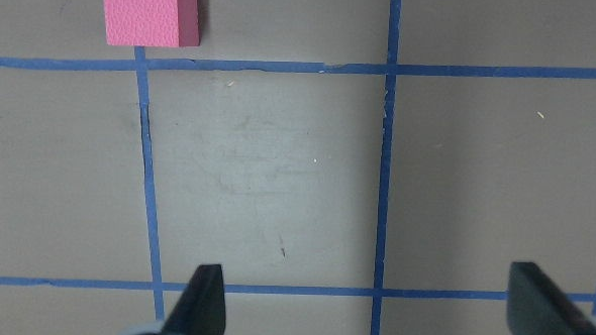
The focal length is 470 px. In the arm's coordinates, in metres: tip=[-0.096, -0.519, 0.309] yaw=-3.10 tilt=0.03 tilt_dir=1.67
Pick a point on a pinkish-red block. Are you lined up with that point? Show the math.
Pinkish-red block: at (149, 4)
Where the gripper would land: (349, 120)
Error right in the picture ≈ -0.162 m
Error up in the picture ≈ 0.109 m
Picture right, in the arm's axes = (cos(yaw), sin(yaw)) = (cos(-3.10), sin(-3.10)) = (-0.999, -0.042)
Picture up, in the arm's axes = (-sin(yaw), cos(yaw)) = (0.042, -0.999)
Move = error right × picture right + error up × picture up = -0.162 × (-0.999, -0.042) + 0.109 × (0.042, -0.999) = (0.166, -0.102) m
Target = tip + move = (-0.096, -0.519) + (0.166, -0.102) = (0.070, -0.621) m
Length of the move = √(0.166² + (-0.102)²) = 0.195 m
Lined up (within 0.02 m)? 0.195 ≥ 0.02, so no
